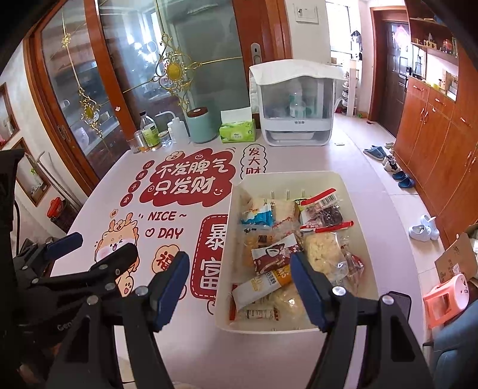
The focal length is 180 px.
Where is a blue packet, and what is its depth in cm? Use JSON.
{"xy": [258, 216], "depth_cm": 38.0}
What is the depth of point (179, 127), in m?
0.694
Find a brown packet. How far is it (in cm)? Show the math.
Pixel: (275, 253)
Opposite edges: (254, 263), (299, 245)
Size in pixels = sqrt((299 - 254)^2 + (263 - 245)^2) = 48 px
True size ≈ 8.2 cm
Distance = focal length * true size / size in pixels = 180 * 8.2 / 48 = 30.7 cm
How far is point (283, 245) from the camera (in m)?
0.298
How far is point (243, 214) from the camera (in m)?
0.406
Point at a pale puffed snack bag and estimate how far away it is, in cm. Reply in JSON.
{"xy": [323, 254], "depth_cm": 25.8}
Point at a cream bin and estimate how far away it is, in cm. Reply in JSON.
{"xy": [286, 177], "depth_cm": 39.4}
